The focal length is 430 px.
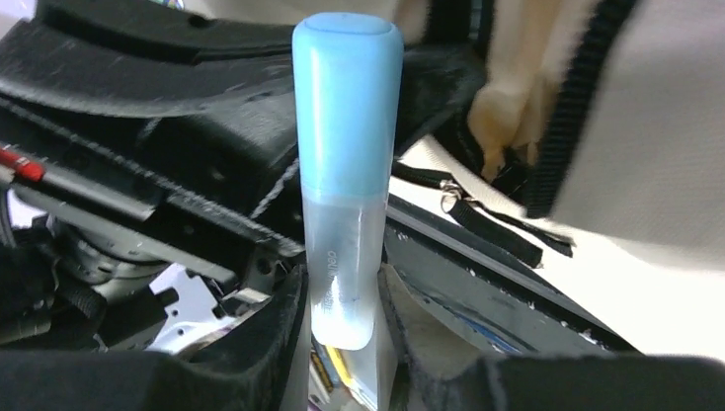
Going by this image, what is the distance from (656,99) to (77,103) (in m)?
0.17

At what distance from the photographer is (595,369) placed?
0.108 feet

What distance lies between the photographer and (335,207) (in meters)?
0.11

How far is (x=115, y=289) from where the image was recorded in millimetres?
187

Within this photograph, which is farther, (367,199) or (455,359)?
(367,199)

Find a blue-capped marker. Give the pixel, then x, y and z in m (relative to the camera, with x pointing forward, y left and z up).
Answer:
(346, 126), at (0.095, 0.004, 0.017)

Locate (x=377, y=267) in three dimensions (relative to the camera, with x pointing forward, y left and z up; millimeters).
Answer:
(129, -4, -19)

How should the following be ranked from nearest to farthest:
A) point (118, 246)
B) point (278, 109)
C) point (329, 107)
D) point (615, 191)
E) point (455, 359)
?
1. point (455, 359)
2. point (329, 107)
3. point (278, 109)
4. point (118, 246)
5. point (615, 191)

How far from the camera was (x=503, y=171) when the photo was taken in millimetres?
202

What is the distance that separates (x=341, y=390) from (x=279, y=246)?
0.81m

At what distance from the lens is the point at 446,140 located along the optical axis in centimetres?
20.7

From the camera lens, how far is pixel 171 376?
0.04 m

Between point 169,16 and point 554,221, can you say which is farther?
point 554,221

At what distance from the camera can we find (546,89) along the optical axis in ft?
0.56

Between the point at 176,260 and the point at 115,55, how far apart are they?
0.208 feet

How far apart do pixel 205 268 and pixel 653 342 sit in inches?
8.75

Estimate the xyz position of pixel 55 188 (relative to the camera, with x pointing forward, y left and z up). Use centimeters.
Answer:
(11.4, 8.5, 0.5)

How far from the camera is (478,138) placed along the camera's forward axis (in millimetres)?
199
